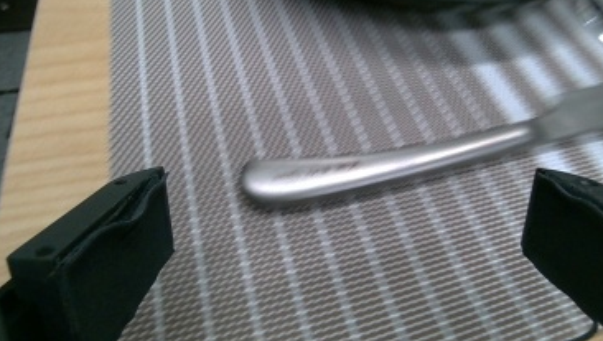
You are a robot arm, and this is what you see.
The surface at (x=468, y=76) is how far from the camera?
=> Approx. 15.5 centimeters.
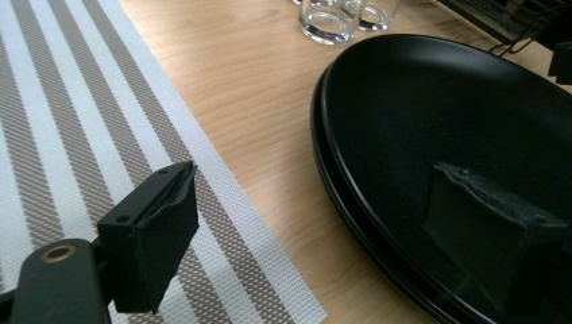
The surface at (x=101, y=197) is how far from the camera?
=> Approx. 14.4 centimeters.
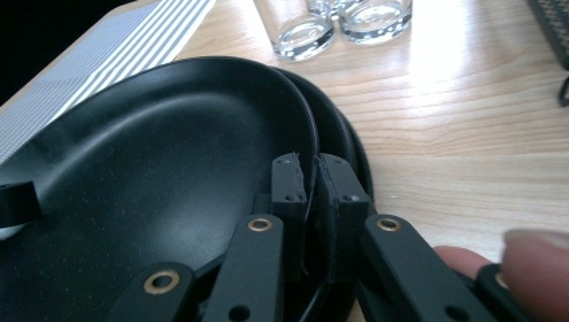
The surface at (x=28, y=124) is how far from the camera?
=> Approx. 36.6 centimeters.
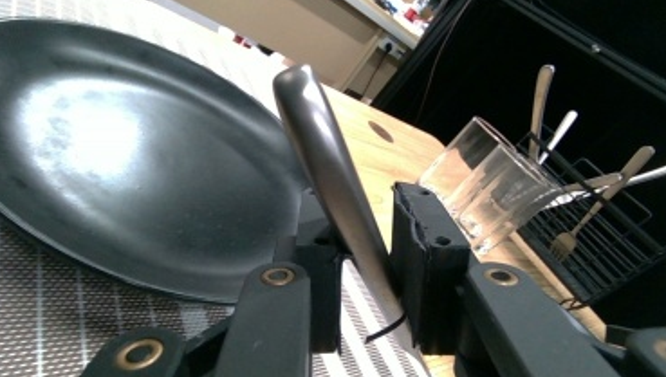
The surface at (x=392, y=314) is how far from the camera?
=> Approx. 9.5 centimeters.
